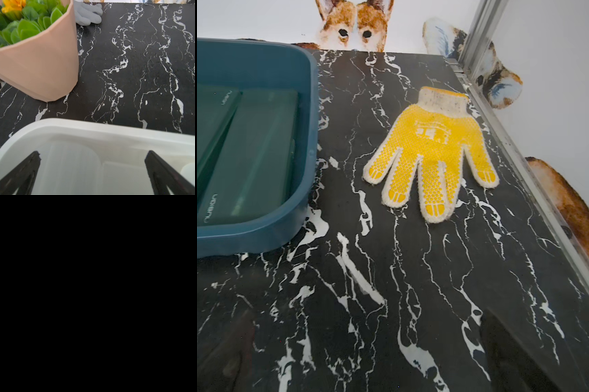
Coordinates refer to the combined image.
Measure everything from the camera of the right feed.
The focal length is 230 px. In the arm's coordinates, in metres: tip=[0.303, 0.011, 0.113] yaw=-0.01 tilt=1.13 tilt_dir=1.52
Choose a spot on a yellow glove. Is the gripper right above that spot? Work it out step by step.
Yellow glove: pixel (431, 152)
Spot straight below the gripper: (357, 349)
Offset right in the image ≈ 0.087 m
Offset up in the image ≈ 0.200 m
Image right, in the arm's axes = (cos(yaw), sin(yaw)) = (cos(-0.01), sin(-0.01)) = (1.000, -0.010)
Image up, in the arm's axes = (-sin(yaw), cos(yaw)) = (0.010, 1.000)
Move = offset right · image right + offset up · image up = 0.087 · (1.000, -0.010) + 0.200 · (0.010, 1.000) = (0.089, 0.199) m
Goal = tip + move = (0.303, 0.011) + (0.089, 0.199) = (0.392, 0.210) m
Distance to move = √(0.089² + 0.199²) = 0.218 m
Lined up (within 0.02 m)? 0.218 ≥ 0.02, so no
